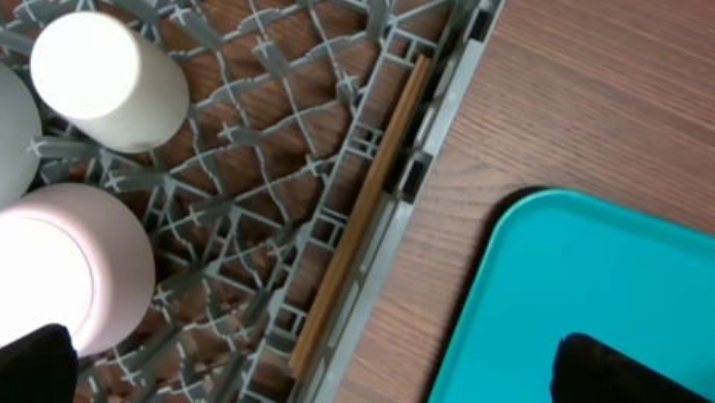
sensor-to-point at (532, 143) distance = 38.2 cm.
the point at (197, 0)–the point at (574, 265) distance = 34.1 cm.
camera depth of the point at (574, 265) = 38.7 cm.
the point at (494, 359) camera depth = 39.0 cm.
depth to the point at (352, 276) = 31.6 cm.
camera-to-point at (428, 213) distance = 38.2 cm.
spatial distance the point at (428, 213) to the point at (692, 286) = 20.2 cm.
